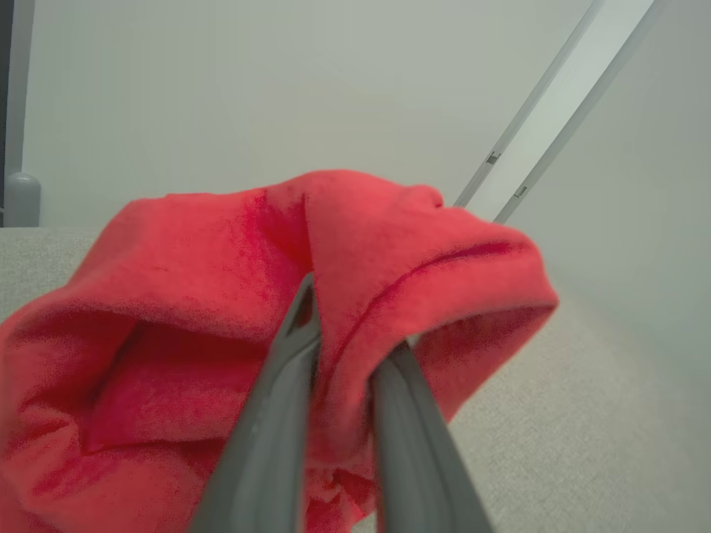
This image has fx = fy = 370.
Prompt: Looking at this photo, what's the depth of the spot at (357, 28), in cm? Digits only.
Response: 58.0

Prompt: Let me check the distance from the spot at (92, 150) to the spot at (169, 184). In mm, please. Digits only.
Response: 116

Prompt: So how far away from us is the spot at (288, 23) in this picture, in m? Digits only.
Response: 0.514

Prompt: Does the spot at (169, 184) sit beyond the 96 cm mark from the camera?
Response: No.

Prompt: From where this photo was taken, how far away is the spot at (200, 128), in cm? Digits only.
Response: 54.2

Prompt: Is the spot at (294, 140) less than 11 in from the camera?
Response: No.

